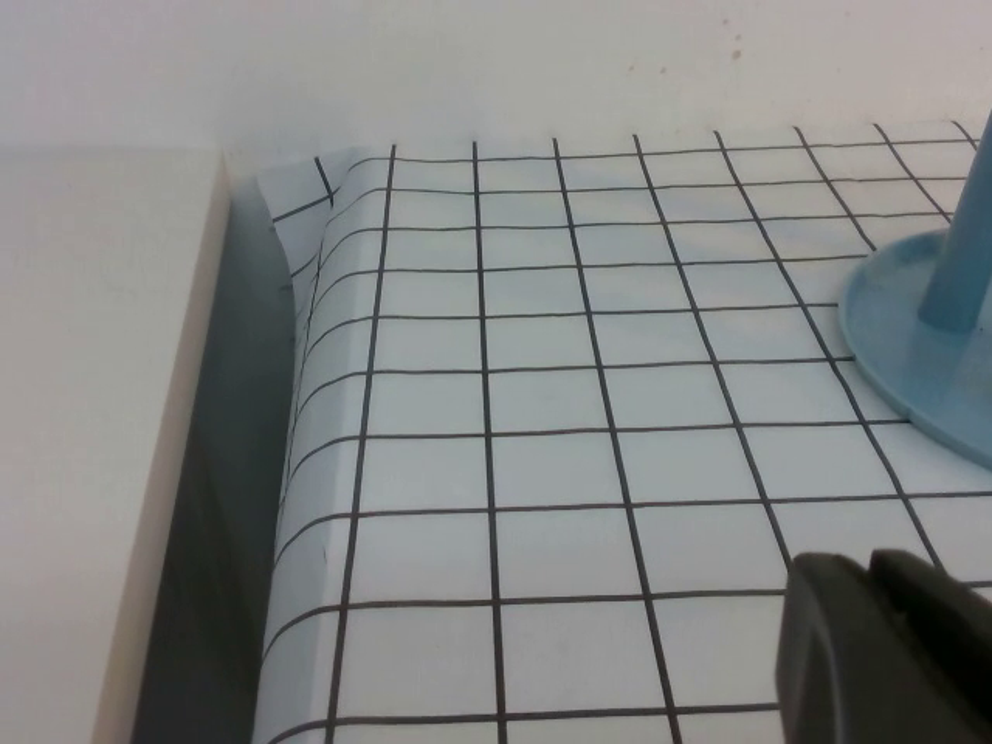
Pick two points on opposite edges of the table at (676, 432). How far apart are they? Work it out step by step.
Actual size ≈ 25.1 cm
Edge pixels: (292, 432), (918, 432)
Size in the image = 918 − 292 = 626 px
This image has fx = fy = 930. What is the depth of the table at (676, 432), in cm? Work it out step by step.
Distance from the camera = focal length × actual size ÷ size in the image = 930 × 25.1 ÷ 626 = 37.3 cm
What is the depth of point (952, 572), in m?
0.31
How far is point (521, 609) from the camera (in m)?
0.30
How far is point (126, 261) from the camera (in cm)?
47.2
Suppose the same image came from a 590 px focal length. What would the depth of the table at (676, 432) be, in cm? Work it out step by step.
Distance from the camera = focal length × actual size ÷ size in the image = 590 × 25.1 ÷ 626 = 23.7 cm
